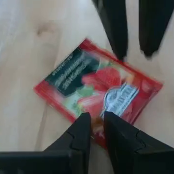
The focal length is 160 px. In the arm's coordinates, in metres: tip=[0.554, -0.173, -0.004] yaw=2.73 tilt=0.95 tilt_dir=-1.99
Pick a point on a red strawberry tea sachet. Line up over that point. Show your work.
Red strawberry tea sachet: at (89, 82)
Where the gripper would land: (95, 115)
Error right in the image ~ -0.004 m
Error up in the image ~ 0.021 m
Image right, in the arm's axes = (cos(yaw), sin(yaw)) = (cos(2.73), sin(2.73)) = (-0.916, 0.400)
Image up, in the arm's axes = (-sin(yaw), cos(yaw)) = (-0.400, -0.916)
Move = error right * image right + error up * image up = -0.004 * (-0.916, 0.400) + 0.021 * (-0.400, -0.916) = (-0.005, -0.021) m
Target = tip + move = (0.554, -0.173) + (-0.005, -0.021) = (0.549, -0.194) m
Distance to move = sqrt((-0.005)**2 + (-0.021)**2) = 0.022 m
Lined up before the move (within 0.02 m)? 0.022 >= 0.02, so no
